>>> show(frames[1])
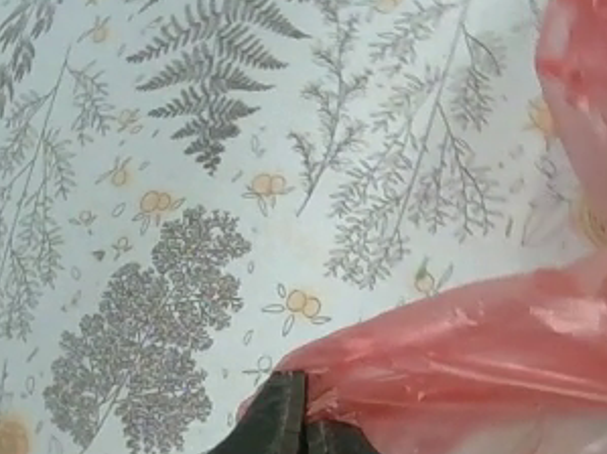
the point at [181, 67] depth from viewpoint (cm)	42.1
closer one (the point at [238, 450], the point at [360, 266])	point at [238, 450]
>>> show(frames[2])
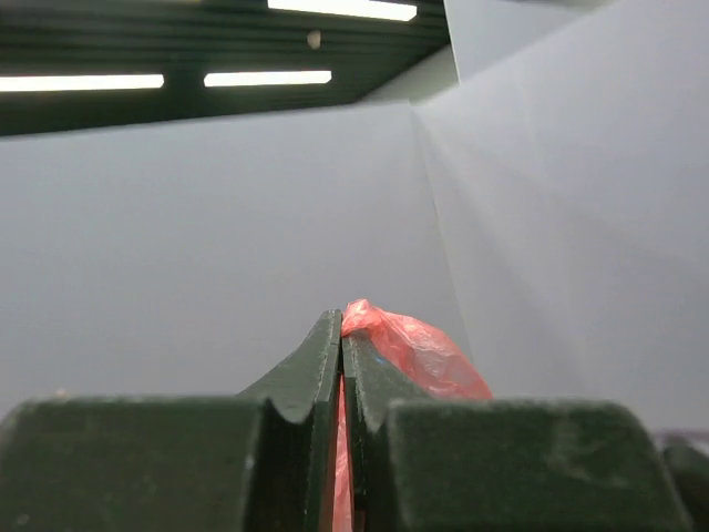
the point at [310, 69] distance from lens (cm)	354.0
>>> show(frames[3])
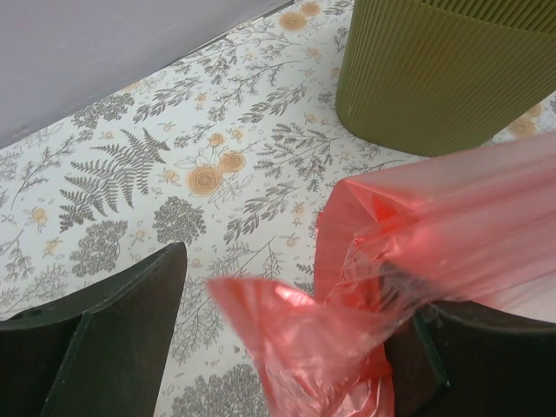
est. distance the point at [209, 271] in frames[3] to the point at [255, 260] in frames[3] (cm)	5.2
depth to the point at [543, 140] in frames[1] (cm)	34.5
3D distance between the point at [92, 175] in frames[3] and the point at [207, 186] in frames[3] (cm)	14.0
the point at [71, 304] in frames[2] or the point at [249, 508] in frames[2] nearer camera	point at [249, 508] in frames[2]
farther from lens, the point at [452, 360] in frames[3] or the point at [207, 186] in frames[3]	point at [207, 186] in frames[3]
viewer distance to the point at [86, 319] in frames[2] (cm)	65.3
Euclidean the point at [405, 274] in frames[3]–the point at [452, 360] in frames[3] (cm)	3.8
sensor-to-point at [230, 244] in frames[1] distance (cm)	38.0
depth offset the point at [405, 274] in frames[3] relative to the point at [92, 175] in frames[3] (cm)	-30.5
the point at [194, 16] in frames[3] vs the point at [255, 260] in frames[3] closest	point at [255, 260] in frames[3]
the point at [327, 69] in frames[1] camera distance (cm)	39.2
